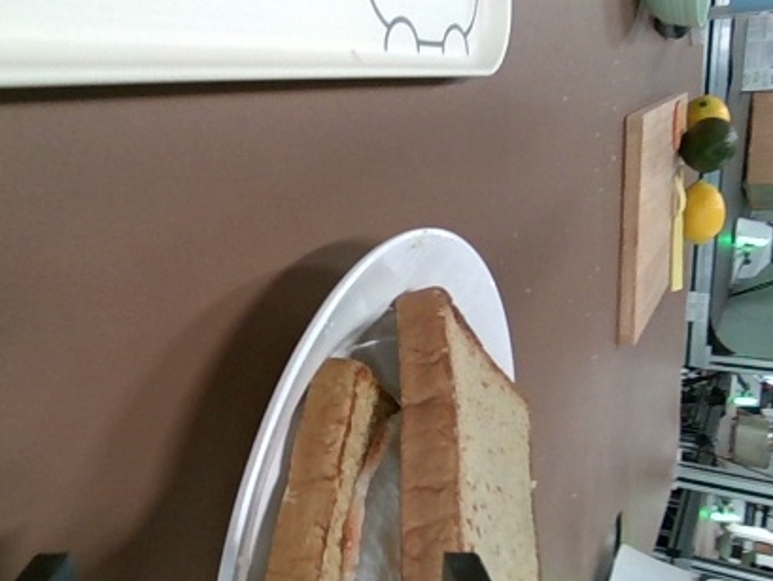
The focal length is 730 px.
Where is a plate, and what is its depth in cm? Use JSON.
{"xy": [356, 324], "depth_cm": 24.7}
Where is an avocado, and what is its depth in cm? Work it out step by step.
Pixel: (711, 140)
Endpoints: (691, 126), (726, 161)
Size in pixels = sqrt((726 - 691)^2 + (161 - 126)^2) = 49 px
Actual size ≈ 6.2 cm
Distance from the camera = focal length * actual size / size in pixels = 730 * 6.2 / 49 = 92.4 cm
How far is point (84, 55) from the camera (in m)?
0.163
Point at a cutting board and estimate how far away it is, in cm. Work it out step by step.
Pixel: (652, 129)
Endpoints: (634, 342), (657, 103)
Size in pixels = sqrt((657 - 634)^2 + (342 - 103)^2) = 240 px
Actual size ≈ 25.7 cm
Distance from the camera = focal length * actual size / size in pixels = 730 * 25.7 / 240 = 78.2 cm
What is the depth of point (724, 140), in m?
0.922
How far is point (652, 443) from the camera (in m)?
1.063
